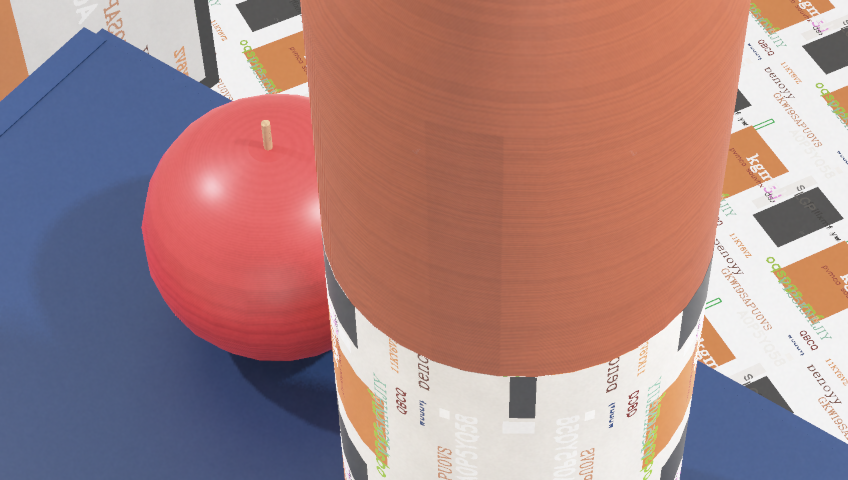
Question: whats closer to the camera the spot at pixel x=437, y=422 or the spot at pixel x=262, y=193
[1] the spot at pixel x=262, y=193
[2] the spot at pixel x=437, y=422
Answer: [2] the spot at pixel x=437, y=422

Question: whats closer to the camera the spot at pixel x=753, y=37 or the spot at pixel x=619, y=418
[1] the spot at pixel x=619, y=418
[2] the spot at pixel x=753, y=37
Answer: [1] the spot at pixel x=619, y=418

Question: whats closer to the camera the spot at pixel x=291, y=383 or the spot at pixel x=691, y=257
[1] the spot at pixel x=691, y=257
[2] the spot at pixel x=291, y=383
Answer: [1] the spot at pixel x=691, y=257

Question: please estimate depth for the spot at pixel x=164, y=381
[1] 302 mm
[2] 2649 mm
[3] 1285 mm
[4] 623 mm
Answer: [4] 623 mm

